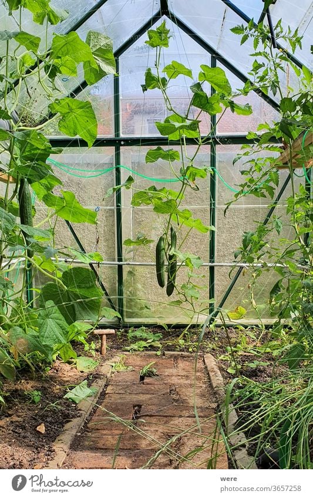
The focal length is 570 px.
Q1. Estimate the camera's range to the green string at (148, 178).
A1. 3.97 m

Q2. Estimate the camera's range to the cucumber plant at (186, 173).
A2. 3.40 m

Q3. Estimate the camera's range to the metal support pipe at (117, 193).
A3. 3.97 m

Q4. Estimate the camera's range to the green metal frame at (212, 210).
A4. 4.02 m

Q5. Estimate the camera's range to the hanging cucumber at (25, 209).
A5. 2.87 m

Q6. Estimate the camera's range to the surface at (123, 169).
A6. 4.06 m

Q7. Checking: how far is the surface at (142, 290) from my camera right now?
A7. 4.02 m

